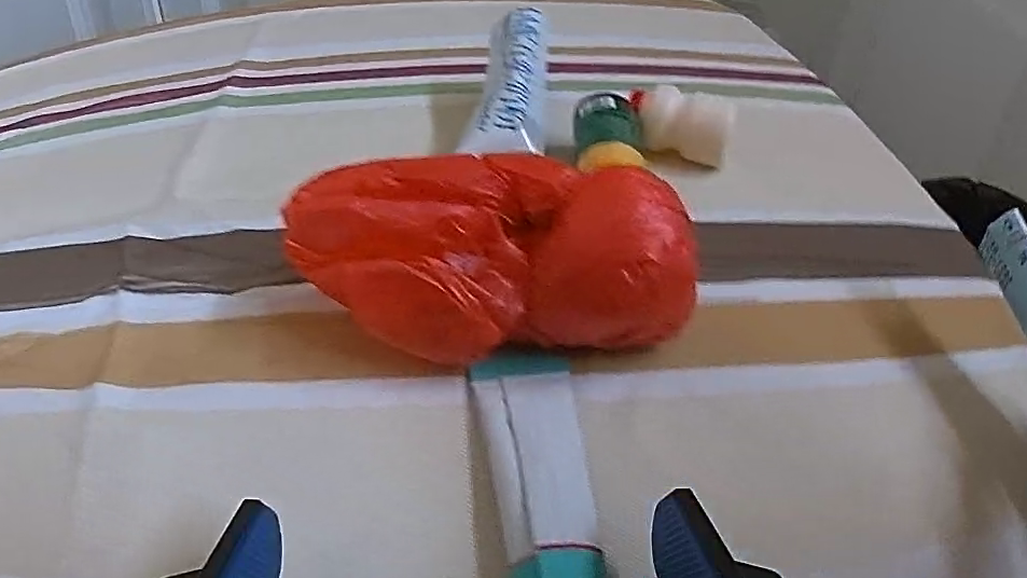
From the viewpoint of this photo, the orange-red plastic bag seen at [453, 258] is 14.6 cm away.
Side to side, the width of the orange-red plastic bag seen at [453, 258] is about 4.4 cm.
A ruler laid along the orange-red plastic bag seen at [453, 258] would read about 9.2 cm.
